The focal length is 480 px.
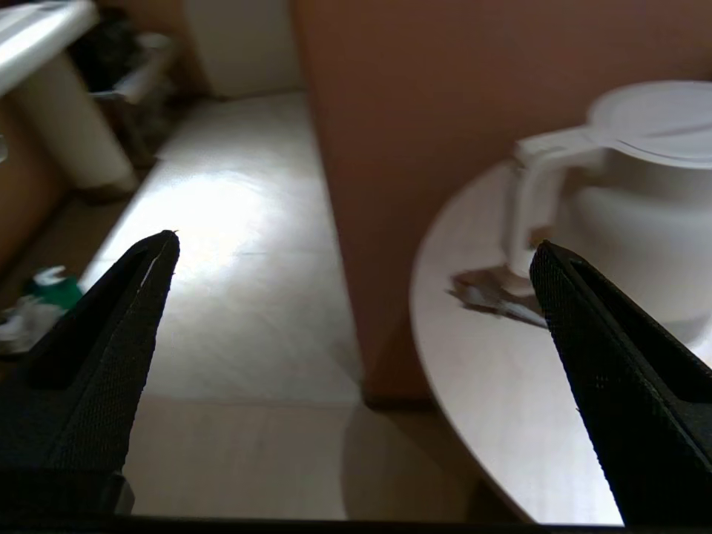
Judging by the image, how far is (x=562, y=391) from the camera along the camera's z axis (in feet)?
1.409

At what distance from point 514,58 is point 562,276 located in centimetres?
59.9

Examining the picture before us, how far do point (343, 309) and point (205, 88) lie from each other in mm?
1754

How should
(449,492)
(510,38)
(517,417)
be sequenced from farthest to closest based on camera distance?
(449,492), (510,38), (517,417)

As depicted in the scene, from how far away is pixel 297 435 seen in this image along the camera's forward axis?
1.262m

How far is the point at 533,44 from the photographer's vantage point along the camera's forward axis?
24.40 inches

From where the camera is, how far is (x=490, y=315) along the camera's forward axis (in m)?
0.498

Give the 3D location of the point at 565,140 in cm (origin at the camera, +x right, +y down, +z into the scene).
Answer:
(14.9, -9.1, 35.9)

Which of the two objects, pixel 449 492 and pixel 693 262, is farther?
pixel 449 492

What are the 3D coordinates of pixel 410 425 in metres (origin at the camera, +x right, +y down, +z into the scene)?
(0.137, 0.404, 1.239)

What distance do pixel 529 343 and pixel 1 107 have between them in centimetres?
211.8

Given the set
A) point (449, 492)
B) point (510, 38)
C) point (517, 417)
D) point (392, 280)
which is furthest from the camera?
point (449, 492)

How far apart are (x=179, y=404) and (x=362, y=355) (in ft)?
1.973

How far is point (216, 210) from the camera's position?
1.928 meters

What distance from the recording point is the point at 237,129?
91.01 inches

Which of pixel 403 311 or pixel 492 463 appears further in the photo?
pixel 403 311

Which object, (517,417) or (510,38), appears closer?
(517,417)

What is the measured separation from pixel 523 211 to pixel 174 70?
2621mm

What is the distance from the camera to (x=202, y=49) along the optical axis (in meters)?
2.446

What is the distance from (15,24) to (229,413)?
1415mm

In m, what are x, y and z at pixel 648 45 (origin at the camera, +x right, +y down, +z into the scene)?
(0.351, -0.267, 0.612)

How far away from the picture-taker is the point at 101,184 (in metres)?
1.985

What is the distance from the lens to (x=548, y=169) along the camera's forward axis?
361 mm
